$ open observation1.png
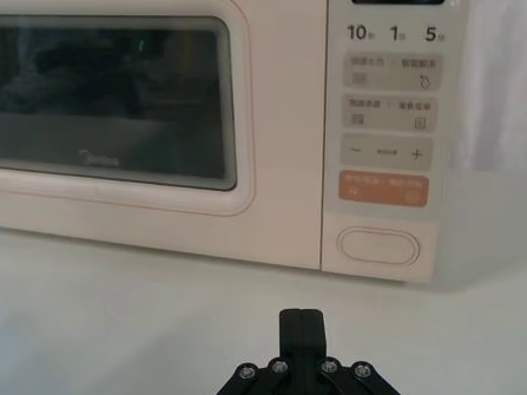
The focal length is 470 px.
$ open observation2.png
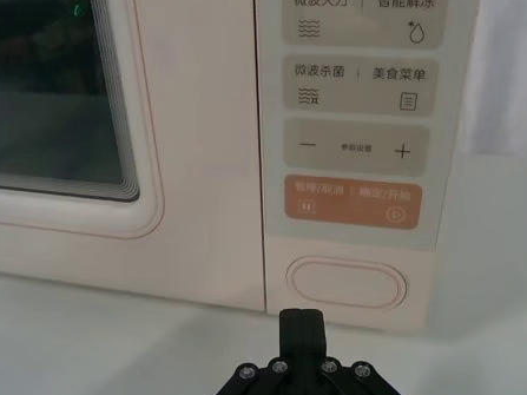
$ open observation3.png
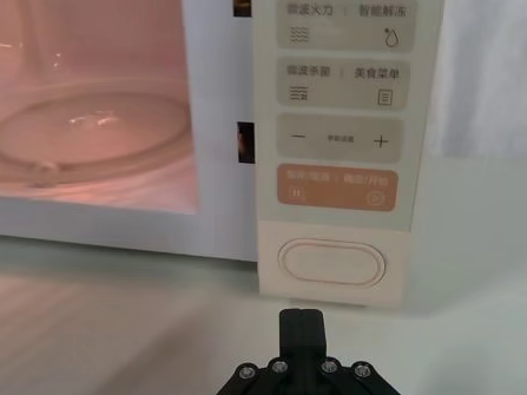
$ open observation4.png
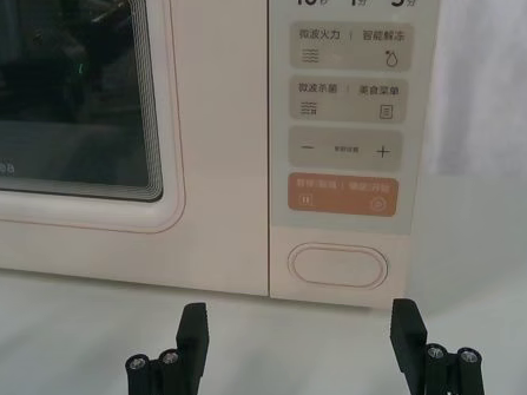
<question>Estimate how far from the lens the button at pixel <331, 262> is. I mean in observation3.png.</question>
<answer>25.0 centimetres, roughly.</answer>
